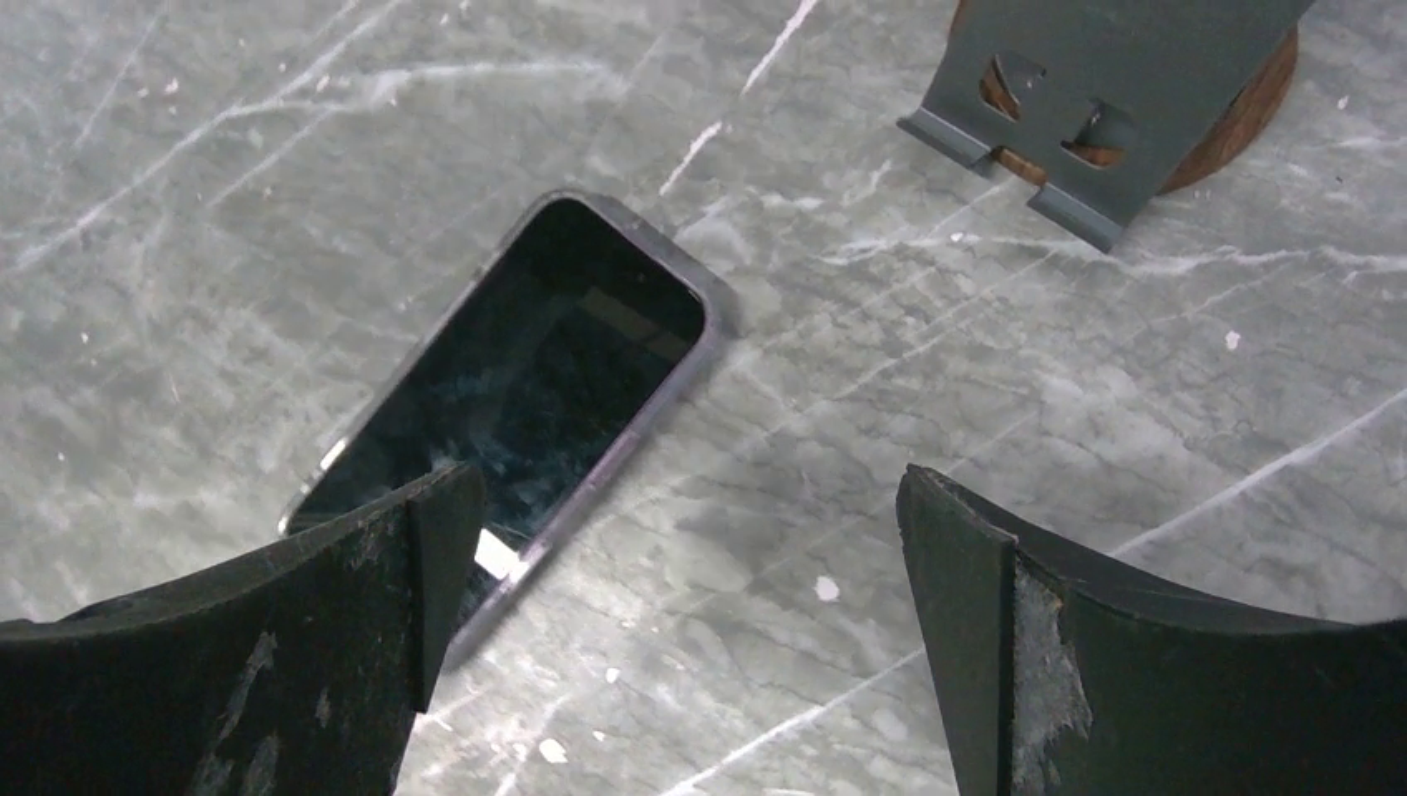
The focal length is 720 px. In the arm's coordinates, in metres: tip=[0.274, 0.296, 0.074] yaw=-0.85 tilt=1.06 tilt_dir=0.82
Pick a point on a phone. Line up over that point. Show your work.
Phone: at (569, 347)
Where the gripper would land: (740, 498)
Offset right in the image ≈ -0.050 m
Offset up in the image ≈ 0.046 m
Image right, in the arm's axes = (cos(yaw), sin(yaw)) = (cos(-0.85), sin(-0.85)) = (0.660, -0.751)
Image up, in the arm's axes = (-sin(yaw), cos(yaw)) = (0.751, 0.660)
Move = offset right · image right + offset up · image up = -0.050 · (0.660, -0.751) + 0.046 · (0.751, 0.660) = (0.002, 0.068) m
Target = tip + move = (0.274, 0.296) + (0.002, 0.068) = (0.276, 0.364) m
Length of the move = √(0.002² + 0.068²) = 0.068 m
Lined up before the move (within 0.02 m)? 0.068 ≥ 0.02, so no
